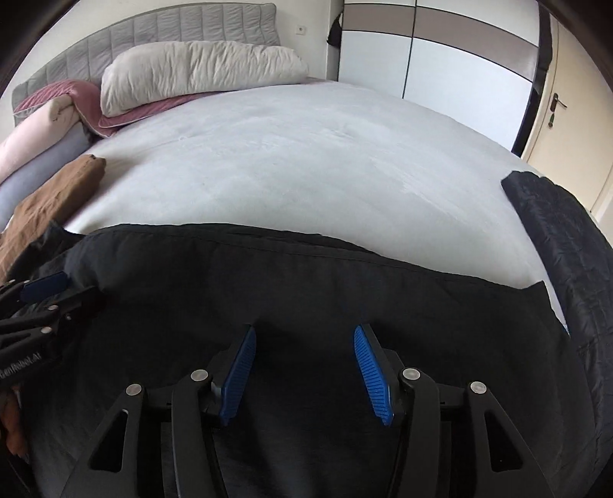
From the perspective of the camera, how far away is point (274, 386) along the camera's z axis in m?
0.110

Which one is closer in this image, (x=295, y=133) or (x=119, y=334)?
(x=119, y=334)

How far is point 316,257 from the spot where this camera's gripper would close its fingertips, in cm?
5.1

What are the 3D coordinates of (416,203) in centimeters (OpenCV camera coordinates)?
(13.3, -7.8, 25.8)

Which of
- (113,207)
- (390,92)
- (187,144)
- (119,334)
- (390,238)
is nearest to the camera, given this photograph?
(119,334)

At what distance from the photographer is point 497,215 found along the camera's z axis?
0.266 metres

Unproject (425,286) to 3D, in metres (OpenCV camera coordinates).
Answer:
(0.082, 0.012, 0.147)

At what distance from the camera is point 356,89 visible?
2.712 ft

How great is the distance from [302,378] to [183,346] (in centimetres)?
7.1

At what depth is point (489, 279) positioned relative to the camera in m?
0.191

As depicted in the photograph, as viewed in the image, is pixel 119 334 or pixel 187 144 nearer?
pixel 119 334

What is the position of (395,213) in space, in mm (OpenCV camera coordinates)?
(98, -60, 242)

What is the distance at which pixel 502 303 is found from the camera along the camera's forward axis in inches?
5.55

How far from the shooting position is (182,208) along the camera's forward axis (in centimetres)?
24.0

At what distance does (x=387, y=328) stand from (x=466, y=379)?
65mm

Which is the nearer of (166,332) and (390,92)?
(166,332)

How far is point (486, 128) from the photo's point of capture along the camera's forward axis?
100.3cm

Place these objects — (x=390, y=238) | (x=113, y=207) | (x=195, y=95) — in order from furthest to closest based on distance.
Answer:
(x=195, y=95) > (x=113, y=207) > (x=390, y=238)

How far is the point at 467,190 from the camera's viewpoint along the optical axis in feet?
0.975

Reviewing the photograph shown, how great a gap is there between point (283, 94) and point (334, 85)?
37.1 centimetres

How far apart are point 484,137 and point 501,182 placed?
1.830ft

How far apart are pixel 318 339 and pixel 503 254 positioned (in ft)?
0.843

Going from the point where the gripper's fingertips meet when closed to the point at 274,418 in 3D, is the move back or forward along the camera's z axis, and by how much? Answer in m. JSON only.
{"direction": "back", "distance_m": 0.030}

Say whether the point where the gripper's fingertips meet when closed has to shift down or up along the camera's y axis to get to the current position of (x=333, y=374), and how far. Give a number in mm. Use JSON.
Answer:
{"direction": "down", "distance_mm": 20}

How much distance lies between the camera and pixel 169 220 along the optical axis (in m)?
0.226

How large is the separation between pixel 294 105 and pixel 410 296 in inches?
24.66

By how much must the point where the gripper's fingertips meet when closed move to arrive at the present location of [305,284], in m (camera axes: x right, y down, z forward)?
(-0.002, -0.027, 0.015)
